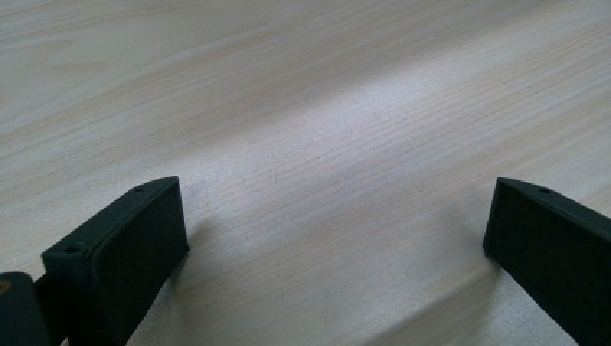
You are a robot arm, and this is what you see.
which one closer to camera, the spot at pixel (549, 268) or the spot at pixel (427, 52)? The spot at pixel (549, 268)
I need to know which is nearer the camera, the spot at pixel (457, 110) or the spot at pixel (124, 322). The spot at pixel (124, 322)
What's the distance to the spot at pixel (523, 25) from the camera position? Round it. 6 inches
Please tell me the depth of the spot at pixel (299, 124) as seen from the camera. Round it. 5 inches
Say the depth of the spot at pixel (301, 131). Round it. 5 inches
